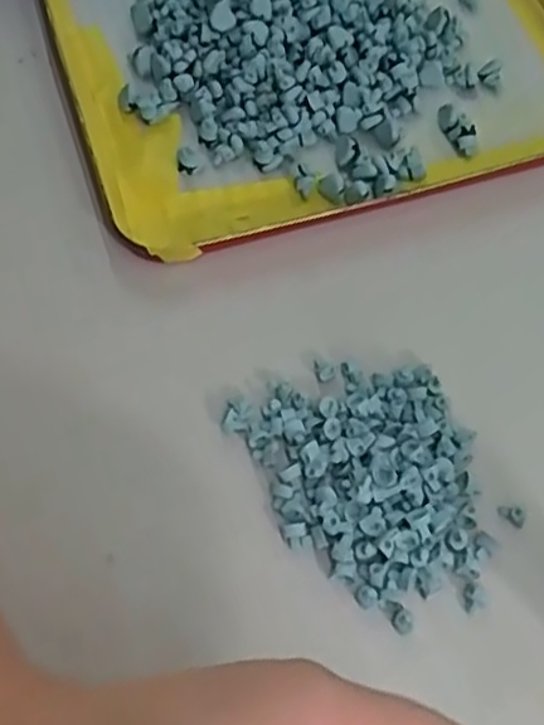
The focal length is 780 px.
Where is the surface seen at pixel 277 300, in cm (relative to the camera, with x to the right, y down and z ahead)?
(0.2, -2.5, 30.7)

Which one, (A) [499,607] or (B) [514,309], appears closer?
(A) [499,607]

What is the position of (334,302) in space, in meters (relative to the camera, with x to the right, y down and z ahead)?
(0.025, -0.024, 0.306)

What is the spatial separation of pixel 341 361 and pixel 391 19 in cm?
18.0

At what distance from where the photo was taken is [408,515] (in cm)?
26.7

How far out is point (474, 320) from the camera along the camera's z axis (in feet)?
0.998

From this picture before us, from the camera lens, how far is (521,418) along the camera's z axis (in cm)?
29.1

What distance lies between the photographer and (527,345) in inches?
11.91

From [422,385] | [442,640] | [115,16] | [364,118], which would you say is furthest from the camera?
[115,16]

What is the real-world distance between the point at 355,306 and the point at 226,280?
5.3 cm

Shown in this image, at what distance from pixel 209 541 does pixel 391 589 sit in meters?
0.062

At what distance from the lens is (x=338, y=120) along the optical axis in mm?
337

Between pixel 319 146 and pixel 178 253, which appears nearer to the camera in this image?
pixel 178 253

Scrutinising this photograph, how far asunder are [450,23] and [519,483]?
0.746ft

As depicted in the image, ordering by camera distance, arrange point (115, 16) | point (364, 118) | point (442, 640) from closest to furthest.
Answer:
point (442, 640) < point (364, 118) < point (115, 16)

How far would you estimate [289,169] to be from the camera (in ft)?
1.079

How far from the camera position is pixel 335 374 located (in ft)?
0.962

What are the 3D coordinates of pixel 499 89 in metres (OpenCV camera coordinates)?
(0.107, -0.128, 0.358)

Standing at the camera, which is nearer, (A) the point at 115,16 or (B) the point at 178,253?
(B) the point at 178,253

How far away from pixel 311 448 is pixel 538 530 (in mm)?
84

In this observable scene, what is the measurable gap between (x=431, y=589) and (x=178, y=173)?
0.190m

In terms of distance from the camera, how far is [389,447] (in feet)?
0.894

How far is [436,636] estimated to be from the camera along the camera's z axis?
0.258 meters
